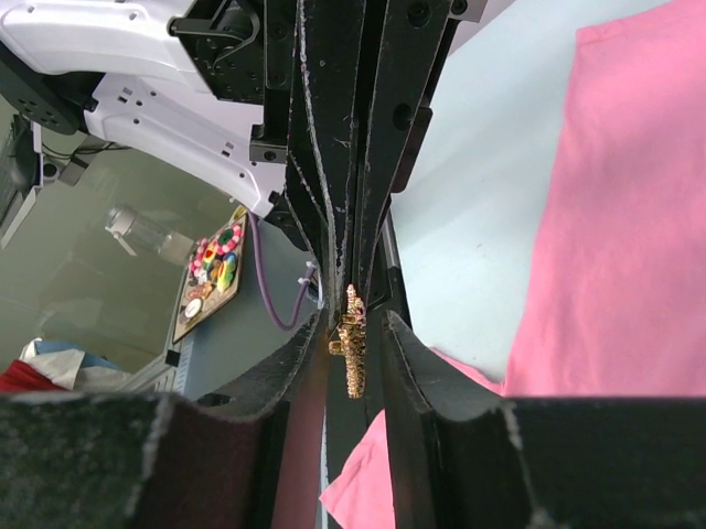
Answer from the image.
### Between the spot at column 622, row 282 and the spot at column 238, row 325, how far is it (cm)? A rough figure will do.
56

### Need depth of the spot at column 688, row 50 from the camera. I need it in cm. A rough figure will do.
37

### Depth check: which is nearer the camera, the spot at column 475, row 94 or the spot at column 649, row 293?
spot at column 649, row 293

### How far is the spot at column 475, row 94 to the spot at column 688, row 50 (cm)? A rough figure will do.
24

